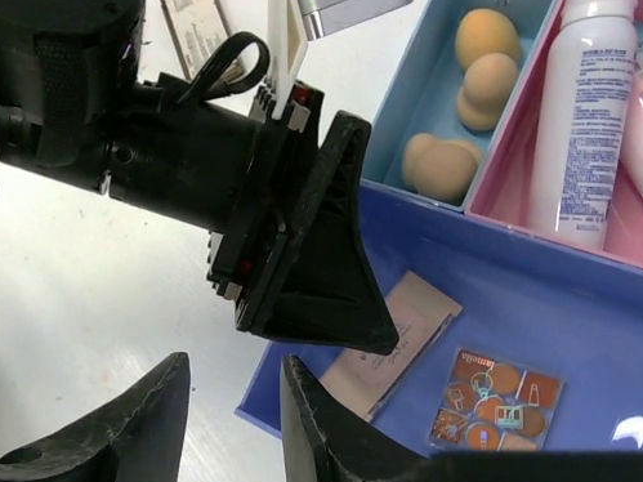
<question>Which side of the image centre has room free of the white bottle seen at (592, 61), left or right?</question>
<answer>Left</answer>
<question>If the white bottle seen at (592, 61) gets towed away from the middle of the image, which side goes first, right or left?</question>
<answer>Right</answer>
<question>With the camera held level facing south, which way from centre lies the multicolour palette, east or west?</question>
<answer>West</answer>
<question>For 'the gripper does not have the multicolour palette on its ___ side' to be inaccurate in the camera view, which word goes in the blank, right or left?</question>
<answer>Right</answer>
